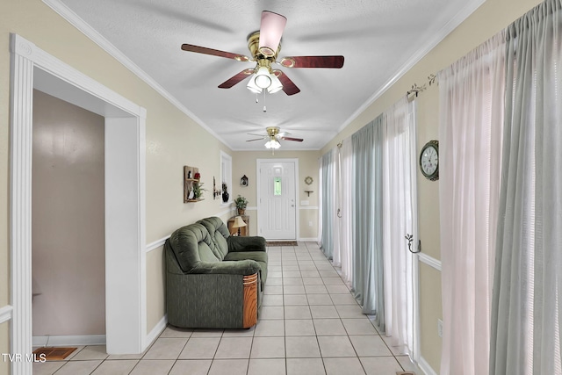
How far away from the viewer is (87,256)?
2.51 m

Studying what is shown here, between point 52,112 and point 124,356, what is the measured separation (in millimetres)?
2362

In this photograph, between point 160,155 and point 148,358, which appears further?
point 160,155

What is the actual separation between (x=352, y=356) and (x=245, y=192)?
16.8 feet

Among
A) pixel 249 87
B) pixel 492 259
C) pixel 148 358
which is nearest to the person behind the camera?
pixel 492 259

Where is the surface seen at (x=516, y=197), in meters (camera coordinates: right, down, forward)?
(1.02, 0.04, 1.12)

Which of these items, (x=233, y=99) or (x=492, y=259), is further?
(x=233, y=99)

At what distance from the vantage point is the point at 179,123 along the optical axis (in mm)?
3305

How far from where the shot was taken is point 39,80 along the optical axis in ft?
5.16

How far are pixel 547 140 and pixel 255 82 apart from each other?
1508mm

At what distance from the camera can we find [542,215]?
103 centimetres

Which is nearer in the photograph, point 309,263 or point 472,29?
point 472,29

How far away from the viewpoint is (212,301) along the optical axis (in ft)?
8.84

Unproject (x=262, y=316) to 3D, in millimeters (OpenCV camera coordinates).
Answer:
(-219, 1498, 3016)

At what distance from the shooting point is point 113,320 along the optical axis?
7.67ft

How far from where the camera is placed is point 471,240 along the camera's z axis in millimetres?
1480

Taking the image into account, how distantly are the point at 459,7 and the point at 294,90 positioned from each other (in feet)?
3.79

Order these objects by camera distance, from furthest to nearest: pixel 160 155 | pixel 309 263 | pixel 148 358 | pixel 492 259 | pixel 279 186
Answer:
pixel 279 186 → pixel 309 263 → pixel 160 155 → pixel 148 358 → pixel 492 259

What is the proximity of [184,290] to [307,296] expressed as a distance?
5.43 ft

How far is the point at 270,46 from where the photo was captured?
4.92ft

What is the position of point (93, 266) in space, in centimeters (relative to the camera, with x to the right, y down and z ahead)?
(-182, 77, 252)

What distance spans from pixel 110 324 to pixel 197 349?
2.66ft

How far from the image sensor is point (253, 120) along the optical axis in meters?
4.06
